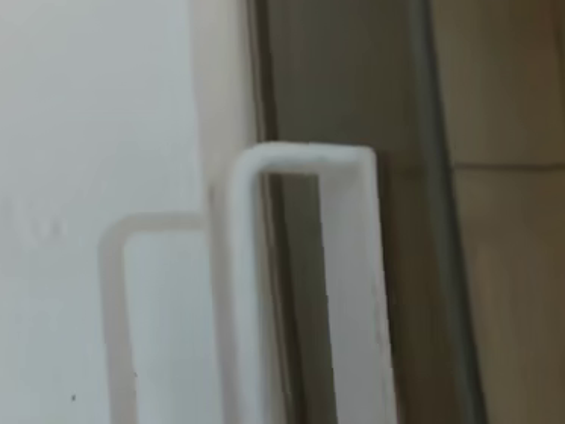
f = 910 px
Distance of the spot at pixel <26, 277> from the lens? roughly 25.4 cm
camera to the spot at pixel <29, 196> distance pls roughly 26.0 cm
How far is the spot at pixel <147, 397> from where the picture was taken? roughly 26.0 cm
